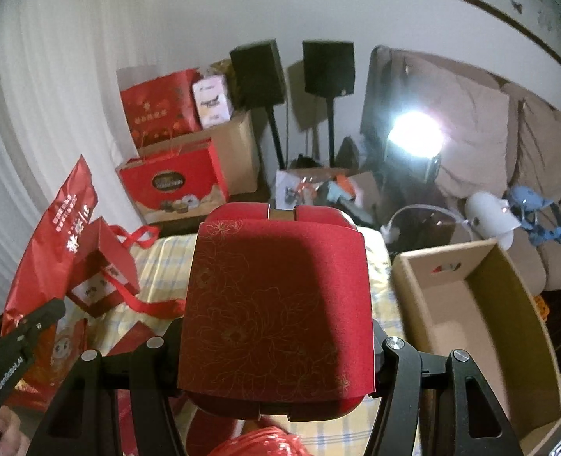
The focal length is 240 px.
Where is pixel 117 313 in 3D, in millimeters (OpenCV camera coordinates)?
(-286, 150, 332)

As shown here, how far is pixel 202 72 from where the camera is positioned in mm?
639

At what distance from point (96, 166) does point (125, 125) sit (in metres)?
0.21

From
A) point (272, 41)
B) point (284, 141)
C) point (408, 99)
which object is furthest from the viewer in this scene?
point (284, 141)

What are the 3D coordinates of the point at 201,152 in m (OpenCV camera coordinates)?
(-0.225, -0.217, 0.640)

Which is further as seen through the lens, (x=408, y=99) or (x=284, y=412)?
(x=408, y=99)

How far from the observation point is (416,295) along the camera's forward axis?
10.87 inches

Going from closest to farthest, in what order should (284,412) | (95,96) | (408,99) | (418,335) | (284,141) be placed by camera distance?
(284,412) → (418,335) → (95,96) → (408,99) → (284,141)

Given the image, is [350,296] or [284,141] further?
[284,141]

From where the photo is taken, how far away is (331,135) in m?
0.96

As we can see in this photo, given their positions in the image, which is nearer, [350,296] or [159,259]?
[350,296]

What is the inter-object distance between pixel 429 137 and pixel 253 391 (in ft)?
2.11

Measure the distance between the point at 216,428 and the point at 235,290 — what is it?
24.0cm

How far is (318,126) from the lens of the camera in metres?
1.06

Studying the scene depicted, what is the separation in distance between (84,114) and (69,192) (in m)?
0.48

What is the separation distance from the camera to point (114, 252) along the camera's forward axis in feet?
1.09

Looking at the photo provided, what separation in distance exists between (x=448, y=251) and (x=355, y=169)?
0.55 m

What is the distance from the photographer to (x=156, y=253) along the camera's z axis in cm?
42.8

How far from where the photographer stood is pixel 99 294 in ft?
1.02

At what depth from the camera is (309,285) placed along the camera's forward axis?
68 millimetres

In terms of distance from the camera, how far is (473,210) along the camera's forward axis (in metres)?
0.61

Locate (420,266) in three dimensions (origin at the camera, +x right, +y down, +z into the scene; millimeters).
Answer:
(229, 62, 343)

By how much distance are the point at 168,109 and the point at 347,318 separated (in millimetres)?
762
